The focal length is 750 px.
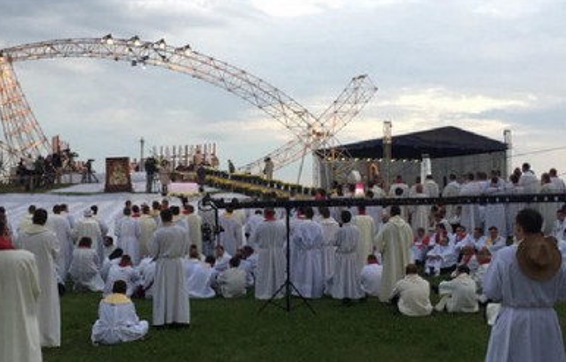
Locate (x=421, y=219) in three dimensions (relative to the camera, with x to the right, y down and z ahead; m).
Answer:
(4.16, 1.15, 22.82)

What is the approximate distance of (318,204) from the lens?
12.8 metres

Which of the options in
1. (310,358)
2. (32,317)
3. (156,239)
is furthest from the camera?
(156,239)

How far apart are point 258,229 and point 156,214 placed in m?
4.98

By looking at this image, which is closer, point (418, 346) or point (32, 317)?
point (32, 317)

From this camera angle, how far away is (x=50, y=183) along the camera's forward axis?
129 feet

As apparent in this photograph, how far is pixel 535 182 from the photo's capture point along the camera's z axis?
20659 mm

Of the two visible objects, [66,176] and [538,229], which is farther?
[66,176]

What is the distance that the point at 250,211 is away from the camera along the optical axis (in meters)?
23.2

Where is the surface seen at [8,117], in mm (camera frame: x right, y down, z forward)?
(-16316, -3742, 43962)

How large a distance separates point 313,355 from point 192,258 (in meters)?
7.08

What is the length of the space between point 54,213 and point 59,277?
2.22 meters

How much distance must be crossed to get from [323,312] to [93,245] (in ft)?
23.0

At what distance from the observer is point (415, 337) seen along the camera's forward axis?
1118 centimetres

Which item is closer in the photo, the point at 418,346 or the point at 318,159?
the point at 418,346

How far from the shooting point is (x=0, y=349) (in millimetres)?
5946

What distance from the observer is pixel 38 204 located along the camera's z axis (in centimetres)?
3192

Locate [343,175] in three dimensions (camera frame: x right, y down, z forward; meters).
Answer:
(3.14, -0.30, 39.10)

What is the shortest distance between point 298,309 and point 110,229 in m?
14.5

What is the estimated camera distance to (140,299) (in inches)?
612

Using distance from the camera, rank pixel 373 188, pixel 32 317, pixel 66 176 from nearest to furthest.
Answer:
pixel 32 317 → pixel 373 188 → pixel 66 176

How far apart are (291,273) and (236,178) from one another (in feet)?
76.5

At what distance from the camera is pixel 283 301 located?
49.7 ft
